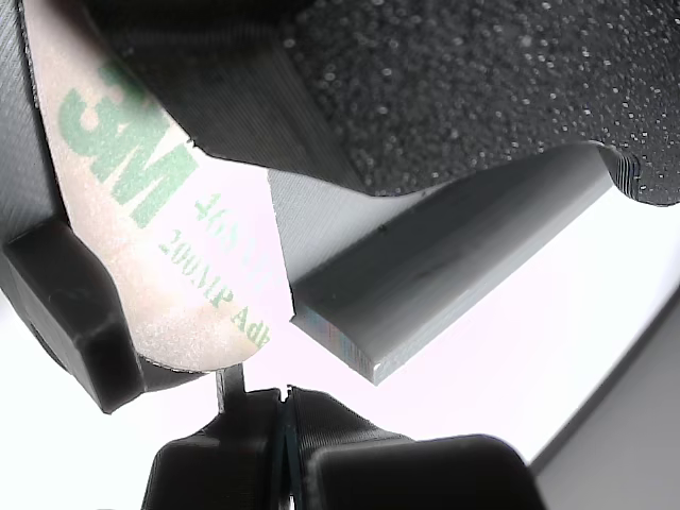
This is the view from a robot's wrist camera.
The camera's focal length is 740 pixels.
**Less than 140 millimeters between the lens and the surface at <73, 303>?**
yes

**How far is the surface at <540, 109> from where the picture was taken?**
about 67 millimeters

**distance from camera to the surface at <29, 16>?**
about 65 millimeters

